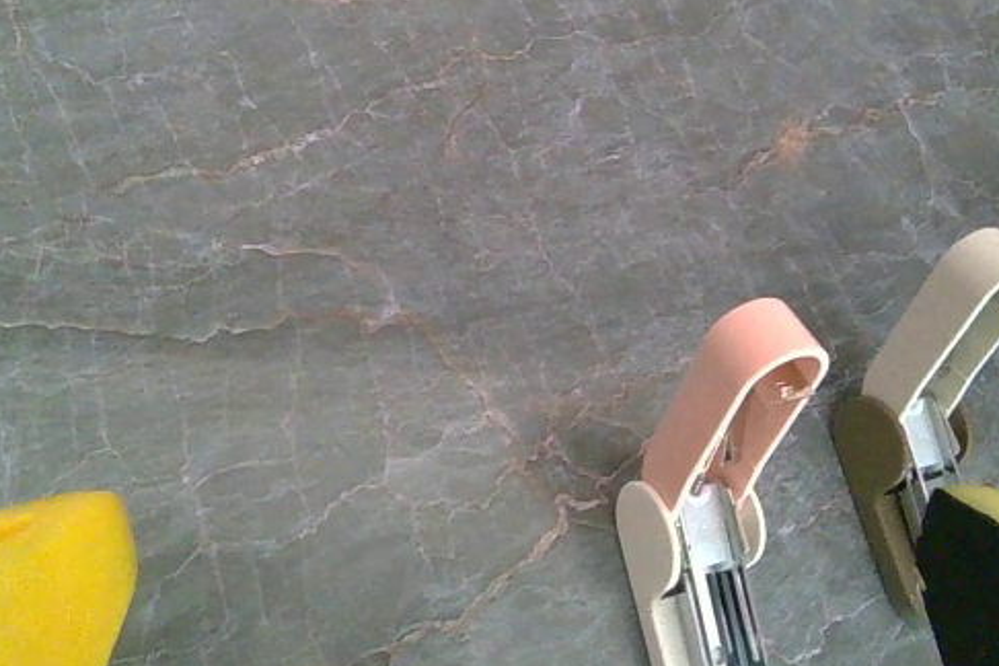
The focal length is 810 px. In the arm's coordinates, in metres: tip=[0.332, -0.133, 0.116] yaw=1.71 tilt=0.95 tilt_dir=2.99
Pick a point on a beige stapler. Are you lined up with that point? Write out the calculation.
Beige stapler: pixel (938, 354)
Spot straight below the gripper: (353, 573)
Error right in the image ≈ 0.136 m
Error up in the image ≈ 0.052 m
Image right, in the arm's axes = (cos(yaw), sin(yaw)) = (cos(1.71), sin(1.71)) = (-0.139, 0.990)
Image up, in the arm's axes = (-sin(yaw), cos(yaw)) = (-0.990, -0.139)
Move = error right × image right + error up × image up = 0.136 × (-0.139, 0.990) + 0.052 × (-0.990, -0.139) = (-0.070, 0.127) m
Goal = tip + move = (0.332, -0.133) + (-0.070, 0.127) = (0.262, -0.006) m
Distance to move = √((-0.070)² + 0.127²) = 0.145 m
Lined up (within 0.02 m)? 0.145 ≥ 0.02, so no
